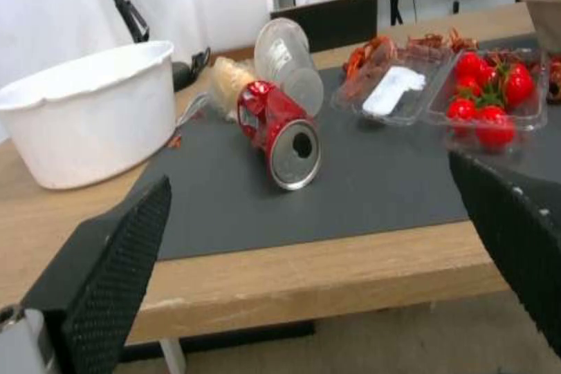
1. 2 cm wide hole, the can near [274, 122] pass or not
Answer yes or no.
No.
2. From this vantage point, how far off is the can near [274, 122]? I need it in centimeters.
30.9 cm.
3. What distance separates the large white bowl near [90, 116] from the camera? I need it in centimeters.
37.2 cm.
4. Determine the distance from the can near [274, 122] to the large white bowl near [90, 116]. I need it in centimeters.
21.5 cm.
